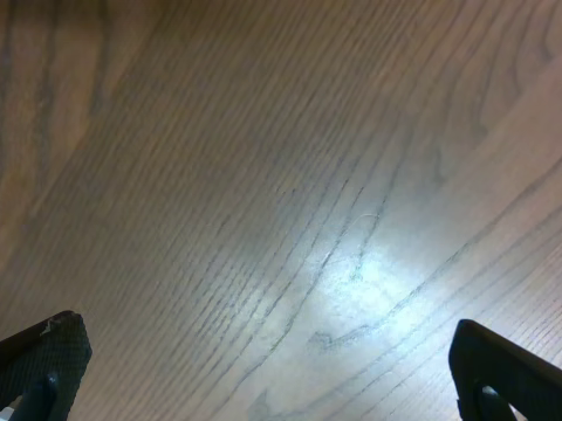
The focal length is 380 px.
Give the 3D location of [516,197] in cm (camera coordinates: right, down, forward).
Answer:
(14.2, -0.8, 23.5)

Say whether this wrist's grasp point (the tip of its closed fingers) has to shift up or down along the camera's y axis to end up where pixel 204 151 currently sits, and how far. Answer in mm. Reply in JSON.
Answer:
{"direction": "up", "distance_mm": 66}

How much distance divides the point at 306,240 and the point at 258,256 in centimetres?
3.0

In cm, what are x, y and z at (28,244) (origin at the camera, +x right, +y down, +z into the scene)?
(-13.9, 1.9, 20.2)

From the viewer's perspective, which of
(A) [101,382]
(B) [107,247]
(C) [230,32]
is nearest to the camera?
(C) [230,32]

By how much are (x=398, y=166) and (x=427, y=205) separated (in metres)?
0.03

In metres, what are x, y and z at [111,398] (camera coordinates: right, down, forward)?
(-0.110, 0.122, 0.241)

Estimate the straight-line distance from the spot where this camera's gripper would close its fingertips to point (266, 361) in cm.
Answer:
16.6

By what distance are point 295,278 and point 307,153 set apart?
7.6 cm

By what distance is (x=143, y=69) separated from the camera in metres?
0.18

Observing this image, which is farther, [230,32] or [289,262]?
[289,262]

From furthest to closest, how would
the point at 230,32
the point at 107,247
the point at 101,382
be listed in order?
1. the point at 101,382
2. the point at 107,247
3. the point at 230,32

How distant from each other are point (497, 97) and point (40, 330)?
23.4 centimetres

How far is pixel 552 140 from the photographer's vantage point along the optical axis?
0.23 meters

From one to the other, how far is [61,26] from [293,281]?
0.18 m

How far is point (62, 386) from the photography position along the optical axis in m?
0.08

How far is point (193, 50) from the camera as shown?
0.603 ft

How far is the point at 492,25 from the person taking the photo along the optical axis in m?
0.20

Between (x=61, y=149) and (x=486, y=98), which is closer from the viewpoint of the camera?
(x=61, y=149)

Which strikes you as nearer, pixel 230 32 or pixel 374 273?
pixel 230 32

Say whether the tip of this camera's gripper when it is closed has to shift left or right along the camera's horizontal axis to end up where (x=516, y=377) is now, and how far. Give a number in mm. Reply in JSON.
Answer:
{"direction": "right", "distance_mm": 49}

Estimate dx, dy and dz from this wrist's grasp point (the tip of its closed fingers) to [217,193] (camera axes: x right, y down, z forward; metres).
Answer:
(-0.031, -0.044, 0.113)

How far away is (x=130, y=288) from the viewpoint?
218 millimetres

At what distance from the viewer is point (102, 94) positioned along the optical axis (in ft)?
0.60

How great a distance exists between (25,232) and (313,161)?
16.2 cm

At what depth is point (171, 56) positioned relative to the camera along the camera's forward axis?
7.21 inches

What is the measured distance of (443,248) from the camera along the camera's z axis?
0.784ft
